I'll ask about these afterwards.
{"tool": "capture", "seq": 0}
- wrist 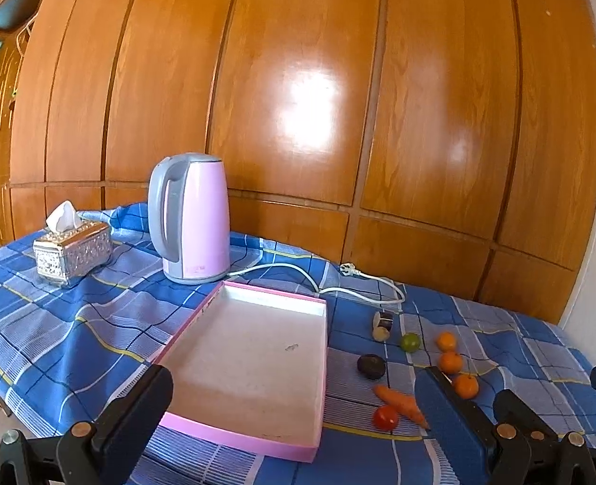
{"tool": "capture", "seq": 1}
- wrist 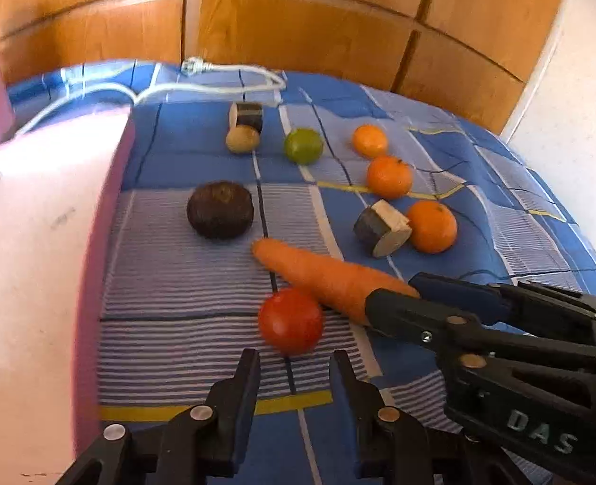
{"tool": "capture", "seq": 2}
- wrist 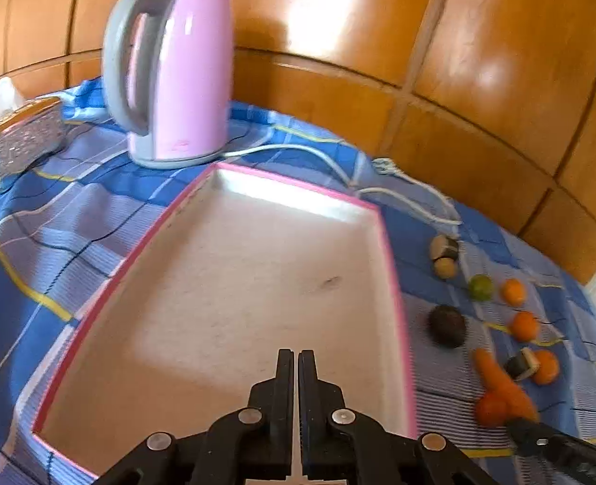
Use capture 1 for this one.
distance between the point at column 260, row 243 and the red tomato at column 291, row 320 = 2 inches
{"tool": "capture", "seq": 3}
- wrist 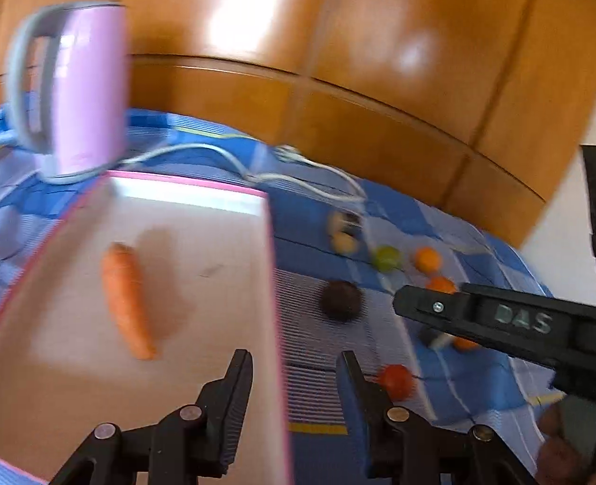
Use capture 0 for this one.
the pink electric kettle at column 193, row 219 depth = 19 inches
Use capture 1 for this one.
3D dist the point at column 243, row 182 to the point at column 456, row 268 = 7 inches
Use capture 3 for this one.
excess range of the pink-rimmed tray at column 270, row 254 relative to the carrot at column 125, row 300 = 3 inches
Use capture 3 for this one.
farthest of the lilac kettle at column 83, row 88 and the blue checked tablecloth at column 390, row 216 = the blue checked tablecloth
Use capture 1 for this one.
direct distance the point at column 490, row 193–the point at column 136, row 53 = 21 inches
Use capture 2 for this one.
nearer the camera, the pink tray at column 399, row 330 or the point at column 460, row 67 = the pink tray at column 399, row 330
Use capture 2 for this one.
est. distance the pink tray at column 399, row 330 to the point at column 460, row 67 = 19 inches
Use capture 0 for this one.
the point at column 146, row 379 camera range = 3 inches
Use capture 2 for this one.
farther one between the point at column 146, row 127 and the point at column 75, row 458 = the point at column 146, row 127
